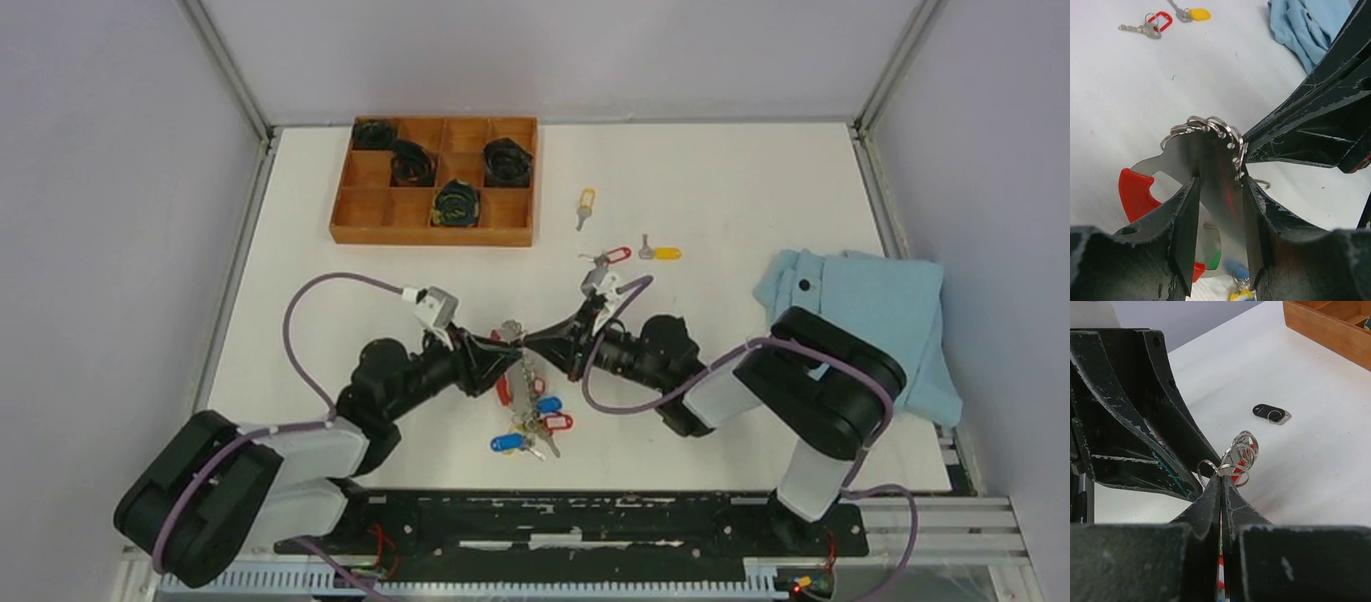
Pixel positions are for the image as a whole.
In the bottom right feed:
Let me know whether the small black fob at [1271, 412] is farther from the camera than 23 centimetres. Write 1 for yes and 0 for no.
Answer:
1
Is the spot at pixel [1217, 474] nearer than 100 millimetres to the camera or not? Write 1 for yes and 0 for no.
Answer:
0
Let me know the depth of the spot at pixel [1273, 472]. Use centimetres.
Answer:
about 27.2 centimetres
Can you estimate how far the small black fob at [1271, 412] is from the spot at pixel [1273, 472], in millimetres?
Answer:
about 91 millimetres
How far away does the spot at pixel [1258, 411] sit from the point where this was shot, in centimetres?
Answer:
about 33.6 centimetres
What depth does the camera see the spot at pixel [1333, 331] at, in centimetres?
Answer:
about 34.7 centimetres
